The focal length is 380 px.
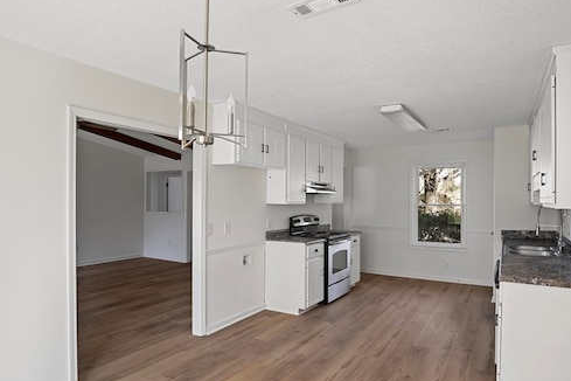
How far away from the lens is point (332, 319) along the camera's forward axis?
4420 mm

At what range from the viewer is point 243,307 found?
4.46m

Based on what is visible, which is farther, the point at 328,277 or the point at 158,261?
the point at 158,261

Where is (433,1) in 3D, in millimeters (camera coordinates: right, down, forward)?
(755, -956, 1879)

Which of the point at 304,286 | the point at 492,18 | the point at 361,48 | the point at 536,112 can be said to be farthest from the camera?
the point at 304,286

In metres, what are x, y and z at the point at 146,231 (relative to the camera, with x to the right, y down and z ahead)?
(-3.39, 1.03, 9.44)

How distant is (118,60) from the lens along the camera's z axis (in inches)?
112

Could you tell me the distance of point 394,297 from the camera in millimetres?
5357

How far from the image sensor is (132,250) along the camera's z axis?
9214mm

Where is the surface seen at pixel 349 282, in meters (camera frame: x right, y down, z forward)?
(1.00, 1.42, 5.72)

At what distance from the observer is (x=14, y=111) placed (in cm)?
256

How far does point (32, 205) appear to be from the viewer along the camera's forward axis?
2.63 meters

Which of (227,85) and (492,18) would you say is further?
(227,85)

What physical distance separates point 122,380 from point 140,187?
23.1 ft

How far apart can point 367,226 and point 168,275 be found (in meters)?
3.92

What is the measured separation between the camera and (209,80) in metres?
3.23

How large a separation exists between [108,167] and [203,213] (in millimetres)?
5867

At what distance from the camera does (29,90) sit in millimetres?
2635

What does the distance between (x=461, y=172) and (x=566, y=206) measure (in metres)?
4.23

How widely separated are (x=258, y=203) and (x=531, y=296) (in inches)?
123

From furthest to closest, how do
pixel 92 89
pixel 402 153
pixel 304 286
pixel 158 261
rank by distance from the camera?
pixel 158 261 > pixel 402 153 > pixel 304 286 > pixel 92 89

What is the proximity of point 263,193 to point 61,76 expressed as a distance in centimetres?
257

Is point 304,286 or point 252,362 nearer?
point 252,362
